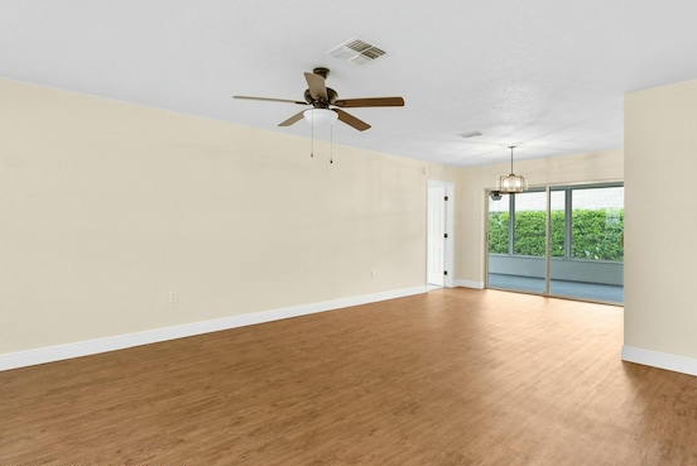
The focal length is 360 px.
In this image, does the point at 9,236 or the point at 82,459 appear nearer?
the point at 82,459

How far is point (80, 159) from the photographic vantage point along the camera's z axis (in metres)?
3.85

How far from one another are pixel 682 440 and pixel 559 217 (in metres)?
5.47

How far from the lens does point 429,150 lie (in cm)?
639

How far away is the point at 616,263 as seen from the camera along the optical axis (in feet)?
25.0

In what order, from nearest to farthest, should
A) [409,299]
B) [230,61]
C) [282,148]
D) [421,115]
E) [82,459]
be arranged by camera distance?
[82,459]
[230,61]
[421,115]
[282,148]
[409,299]

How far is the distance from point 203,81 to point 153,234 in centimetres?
187

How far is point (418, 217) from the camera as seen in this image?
23.9ft

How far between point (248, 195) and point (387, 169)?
277 centimetres

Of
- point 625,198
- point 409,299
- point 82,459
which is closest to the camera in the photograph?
point 82,459

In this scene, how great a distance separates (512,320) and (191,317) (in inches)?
170

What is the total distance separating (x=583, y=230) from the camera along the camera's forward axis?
731 cm

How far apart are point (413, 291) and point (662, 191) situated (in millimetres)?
4452

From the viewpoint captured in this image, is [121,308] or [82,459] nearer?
[82,459]

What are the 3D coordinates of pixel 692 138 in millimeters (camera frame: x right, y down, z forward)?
(3177, -874, 3230)

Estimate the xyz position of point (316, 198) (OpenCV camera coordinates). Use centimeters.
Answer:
(-49, -53, 567)

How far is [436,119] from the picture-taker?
4.53 m

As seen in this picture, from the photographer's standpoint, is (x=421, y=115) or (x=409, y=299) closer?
(x=421, y=115)

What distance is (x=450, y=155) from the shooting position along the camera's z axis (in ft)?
22.4

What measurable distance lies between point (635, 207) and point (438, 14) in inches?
113

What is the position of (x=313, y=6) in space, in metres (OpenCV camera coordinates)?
(-0.21, -1.41, 2.26)

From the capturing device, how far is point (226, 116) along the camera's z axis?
4587 mm

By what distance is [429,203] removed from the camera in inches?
328
